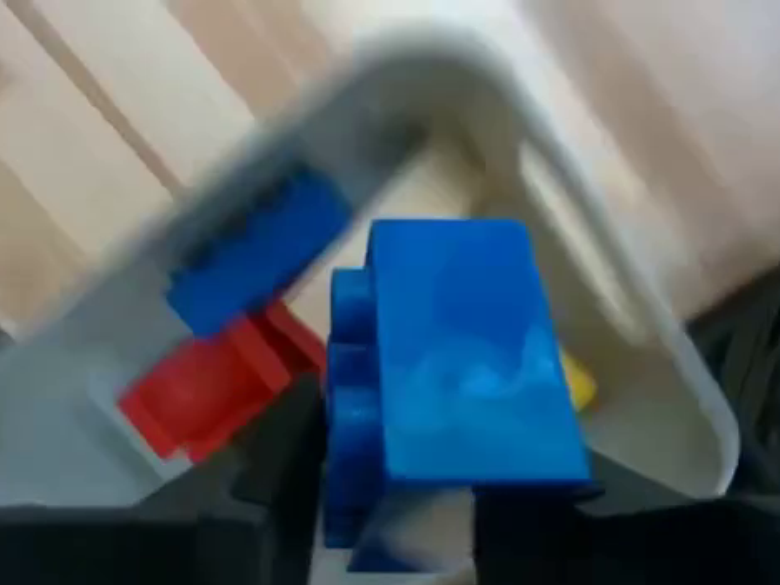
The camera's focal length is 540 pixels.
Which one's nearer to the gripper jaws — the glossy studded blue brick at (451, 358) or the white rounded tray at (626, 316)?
That's the glossy studded blue brick.
